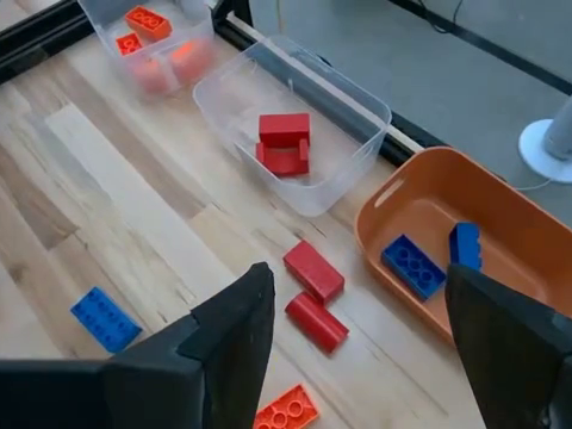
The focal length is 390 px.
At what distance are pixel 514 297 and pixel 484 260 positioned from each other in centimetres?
35.6

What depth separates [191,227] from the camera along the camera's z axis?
45.4 cm

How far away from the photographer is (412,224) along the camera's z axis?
0.419 meters

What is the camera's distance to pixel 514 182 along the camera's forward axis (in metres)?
1.338

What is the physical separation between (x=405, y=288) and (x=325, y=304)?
0.083 metres

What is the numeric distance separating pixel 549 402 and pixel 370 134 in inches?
16.79

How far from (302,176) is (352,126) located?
0.091 m

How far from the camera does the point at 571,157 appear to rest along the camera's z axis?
4.261ft

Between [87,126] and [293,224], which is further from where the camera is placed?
[87,126]

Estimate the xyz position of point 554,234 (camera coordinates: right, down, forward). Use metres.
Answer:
(0.251, 0.018, 0.336)

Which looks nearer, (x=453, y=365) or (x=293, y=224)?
(x=453, y=365)

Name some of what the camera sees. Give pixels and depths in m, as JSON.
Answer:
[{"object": "orange bin", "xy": [495, 257], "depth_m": 0.391}]

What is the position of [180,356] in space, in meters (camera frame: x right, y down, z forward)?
(-0.016, 0.022, 0.062)

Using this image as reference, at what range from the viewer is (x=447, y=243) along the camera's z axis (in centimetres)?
40.6

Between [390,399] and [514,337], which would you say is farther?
[390,399]

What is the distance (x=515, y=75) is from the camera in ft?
5.213

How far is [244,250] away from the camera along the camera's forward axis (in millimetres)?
433

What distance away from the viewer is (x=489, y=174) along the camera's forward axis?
35.8 centimetres
